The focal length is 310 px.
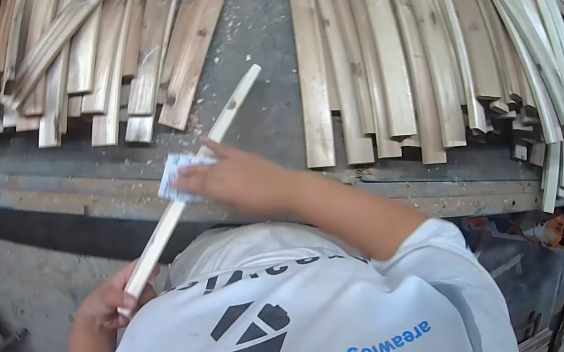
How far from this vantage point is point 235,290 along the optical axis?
24.9 cm

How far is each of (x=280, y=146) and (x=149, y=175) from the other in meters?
0.253

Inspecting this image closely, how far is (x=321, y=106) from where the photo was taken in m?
0.541

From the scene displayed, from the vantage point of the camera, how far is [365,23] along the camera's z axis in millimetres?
518

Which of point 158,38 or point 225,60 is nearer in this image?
point 158,38

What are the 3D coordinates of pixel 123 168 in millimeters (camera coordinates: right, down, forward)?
(-302, -14, 529)

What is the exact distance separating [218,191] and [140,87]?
28.3 cm

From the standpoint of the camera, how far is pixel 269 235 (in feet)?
1.389

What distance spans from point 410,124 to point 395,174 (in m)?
0.114

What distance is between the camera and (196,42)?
1.728 feet

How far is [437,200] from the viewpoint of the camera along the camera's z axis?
58.7 cm

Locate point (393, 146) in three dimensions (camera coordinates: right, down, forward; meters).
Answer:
(0.202, -0.051, 0.521)

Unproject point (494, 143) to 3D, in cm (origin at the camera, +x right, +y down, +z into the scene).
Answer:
(50.8, -7.2, 58.9)

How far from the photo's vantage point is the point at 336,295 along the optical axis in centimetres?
22.1

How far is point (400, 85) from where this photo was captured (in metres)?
0.502

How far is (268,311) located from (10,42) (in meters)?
0.542

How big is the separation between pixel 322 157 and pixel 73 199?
1.645ft

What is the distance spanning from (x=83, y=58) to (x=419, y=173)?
0.678m

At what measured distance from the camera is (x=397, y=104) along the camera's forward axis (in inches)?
19.75
